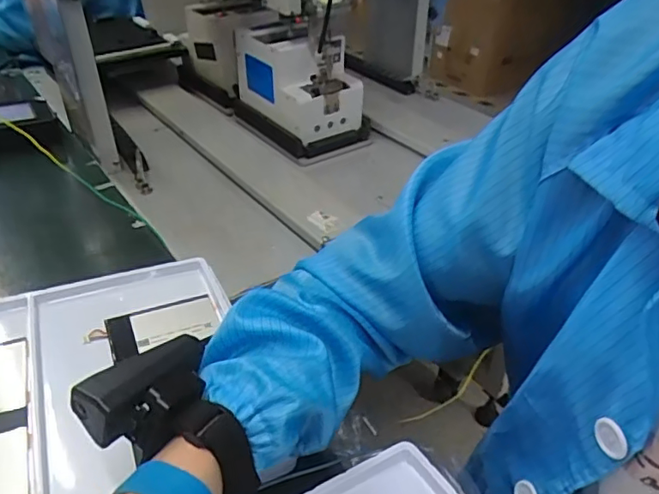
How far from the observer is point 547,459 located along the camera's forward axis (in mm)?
344

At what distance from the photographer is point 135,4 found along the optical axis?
1268 mm

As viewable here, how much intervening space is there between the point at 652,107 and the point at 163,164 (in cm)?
75.6

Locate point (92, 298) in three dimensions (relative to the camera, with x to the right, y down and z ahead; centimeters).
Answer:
(-22.5, 4.8, 52.2)

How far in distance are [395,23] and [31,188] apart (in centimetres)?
72.8

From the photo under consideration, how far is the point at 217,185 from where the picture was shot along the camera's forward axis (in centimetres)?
83.4

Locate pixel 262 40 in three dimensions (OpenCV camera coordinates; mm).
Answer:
(-105, -324, 878)

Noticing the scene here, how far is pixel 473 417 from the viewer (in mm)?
1313

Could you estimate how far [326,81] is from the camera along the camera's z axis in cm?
85.9

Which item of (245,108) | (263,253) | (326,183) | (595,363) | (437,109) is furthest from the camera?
(437,109)

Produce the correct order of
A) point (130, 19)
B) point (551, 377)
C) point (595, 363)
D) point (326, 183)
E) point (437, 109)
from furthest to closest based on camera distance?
1. point (130, 19)
2. point (437, 109)
3. point (326, 183)
4. point (551, 377)
5. point (595, 363)

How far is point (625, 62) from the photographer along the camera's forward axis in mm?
253

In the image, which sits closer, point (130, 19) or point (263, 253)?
point (263, 253)

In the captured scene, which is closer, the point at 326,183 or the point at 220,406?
the point at 220,406

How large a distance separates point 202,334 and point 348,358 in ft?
0.584

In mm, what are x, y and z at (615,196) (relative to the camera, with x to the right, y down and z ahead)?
(123, -21, 241)

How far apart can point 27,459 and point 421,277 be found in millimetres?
294

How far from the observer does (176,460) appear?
0.276 meters

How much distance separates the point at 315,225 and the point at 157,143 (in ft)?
1.311

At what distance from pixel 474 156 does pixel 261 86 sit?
0.621 m

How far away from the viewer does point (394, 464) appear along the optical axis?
0.363 m

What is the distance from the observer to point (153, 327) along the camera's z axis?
0.482 meters

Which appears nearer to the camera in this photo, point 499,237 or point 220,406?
point 220,406
